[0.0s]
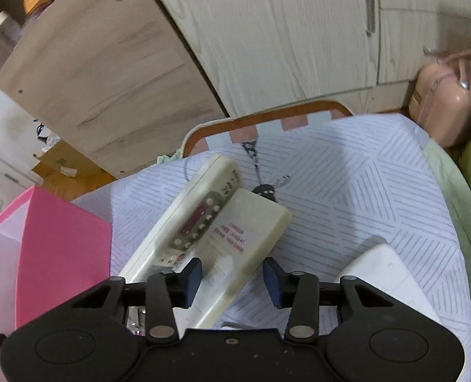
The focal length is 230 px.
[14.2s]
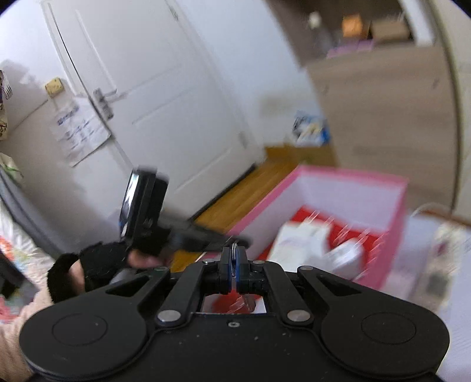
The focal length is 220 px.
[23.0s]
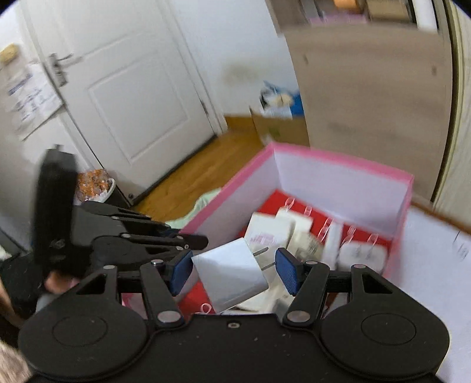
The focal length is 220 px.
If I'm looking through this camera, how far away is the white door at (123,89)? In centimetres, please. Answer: 98.0 centimeters
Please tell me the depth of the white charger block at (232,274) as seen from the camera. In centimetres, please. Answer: 13.0 centimeters
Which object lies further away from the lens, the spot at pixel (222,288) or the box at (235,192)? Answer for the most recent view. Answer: The box at (235,192)
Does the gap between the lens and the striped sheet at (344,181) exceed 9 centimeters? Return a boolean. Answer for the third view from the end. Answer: True
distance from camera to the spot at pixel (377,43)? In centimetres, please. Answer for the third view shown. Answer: 31.3 centimeters
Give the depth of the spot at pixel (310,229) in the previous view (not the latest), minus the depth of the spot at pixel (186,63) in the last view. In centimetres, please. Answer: -82.6 centimeters
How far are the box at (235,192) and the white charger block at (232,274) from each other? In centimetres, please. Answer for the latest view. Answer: 17.2 centimeters
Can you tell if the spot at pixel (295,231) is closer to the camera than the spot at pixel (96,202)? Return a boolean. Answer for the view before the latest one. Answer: True
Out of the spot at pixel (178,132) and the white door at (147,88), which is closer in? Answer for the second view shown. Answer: The white door at (147,88)
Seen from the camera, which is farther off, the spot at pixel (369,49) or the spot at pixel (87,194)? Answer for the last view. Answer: The spot at pixel (87,194)
